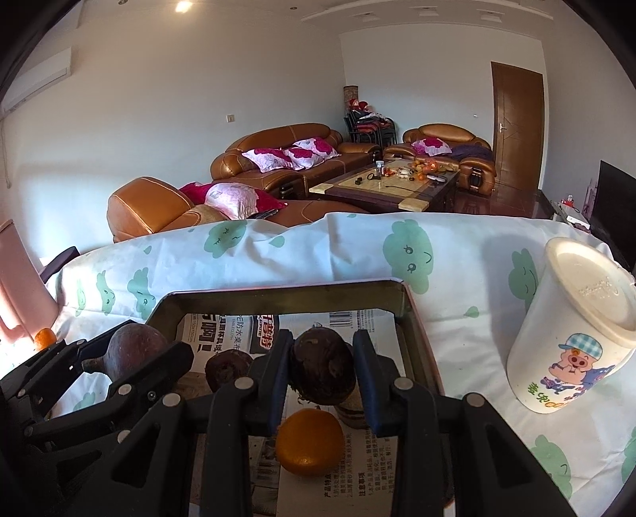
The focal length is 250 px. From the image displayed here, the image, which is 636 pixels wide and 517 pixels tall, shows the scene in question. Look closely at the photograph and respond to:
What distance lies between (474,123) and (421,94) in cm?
97.1

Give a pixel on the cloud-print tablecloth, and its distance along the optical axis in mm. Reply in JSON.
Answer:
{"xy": [358, 251], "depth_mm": 203}

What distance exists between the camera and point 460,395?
133 millimetres

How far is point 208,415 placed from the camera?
0.199 feet

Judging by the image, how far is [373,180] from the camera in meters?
1.62

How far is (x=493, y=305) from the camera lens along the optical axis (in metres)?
0.17

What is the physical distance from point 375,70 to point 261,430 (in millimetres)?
4788

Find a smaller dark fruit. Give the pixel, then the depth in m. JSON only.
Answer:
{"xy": [321, 372], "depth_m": 0.097}

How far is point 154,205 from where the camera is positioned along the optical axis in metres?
0.96

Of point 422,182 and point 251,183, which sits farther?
point 251,183

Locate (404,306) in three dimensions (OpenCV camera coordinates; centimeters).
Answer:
(6.1, 2.4, 17.0)

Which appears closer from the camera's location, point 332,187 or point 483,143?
point 332,187

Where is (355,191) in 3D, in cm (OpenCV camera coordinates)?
(22.3, -52.3, 146.8)

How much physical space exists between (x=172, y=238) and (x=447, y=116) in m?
4.28

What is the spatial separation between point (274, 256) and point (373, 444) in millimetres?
164

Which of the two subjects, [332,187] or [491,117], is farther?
[491,117]

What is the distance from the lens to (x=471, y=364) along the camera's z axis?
0.15 meters

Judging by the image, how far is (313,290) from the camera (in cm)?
17.8

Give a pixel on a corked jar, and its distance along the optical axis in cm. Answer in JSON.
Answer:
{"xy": [351, 410], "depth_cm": 11.5}

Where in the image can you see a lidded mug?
(572, 330)

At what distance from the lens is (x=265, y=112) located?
8.434 feet
